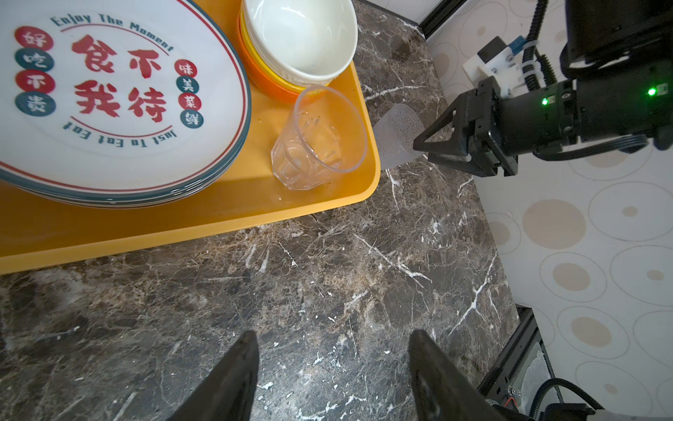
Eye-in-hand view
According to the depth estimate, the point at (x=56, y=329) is 167 millimeters from the camera.
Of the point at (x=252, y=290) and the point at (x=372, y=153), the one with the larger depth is the point at (x=372, y=153).
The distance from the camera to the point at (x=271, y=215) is 195 millimeters.
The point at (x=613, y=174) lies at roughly 444 millimeters from the camera.
